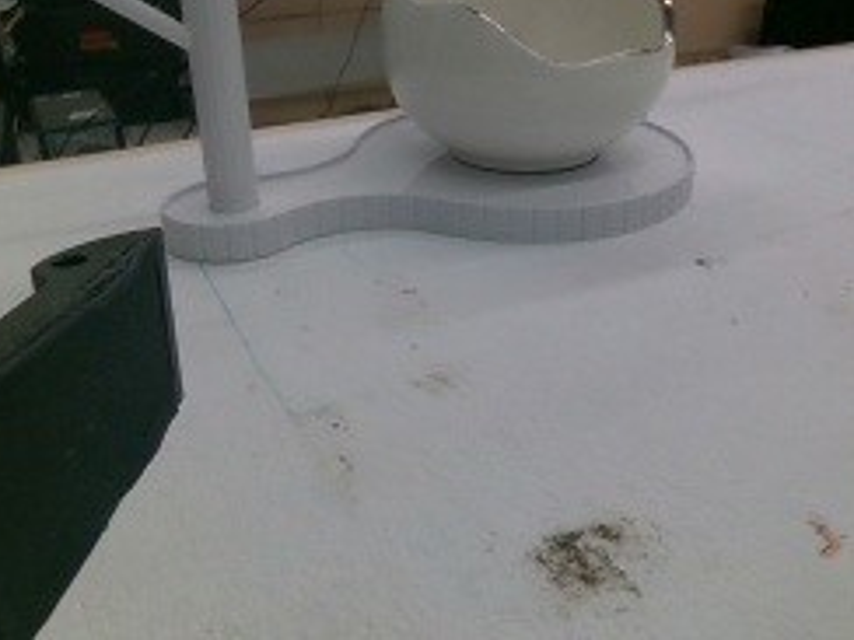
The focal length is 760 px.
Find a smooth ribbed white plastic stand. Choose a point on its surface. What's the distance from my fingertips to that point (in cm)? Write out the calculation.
Where the fingertips would meet: at (526, 270), depth: about 11.4 cm
Smooth ribbed white plastic stand: at (393, 187), depth: about 32.8 cm
Forward = object depth - fingertip depth = 32.8 - 11.4 = 21.4 cm
Right of the fingertips: about -3.9 cm
Down from the fingertips: about -2.2 cm
Total distance = sqrt(forward^2 + right^2 + down^2) = sqrt(21.4^2 + (-3.9)^2 + (-2.2)^2) = 21.9 cm
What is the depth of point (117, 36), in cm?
232.4
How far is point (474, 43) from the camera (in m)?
0.303
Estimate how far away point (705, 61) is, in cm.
332.9
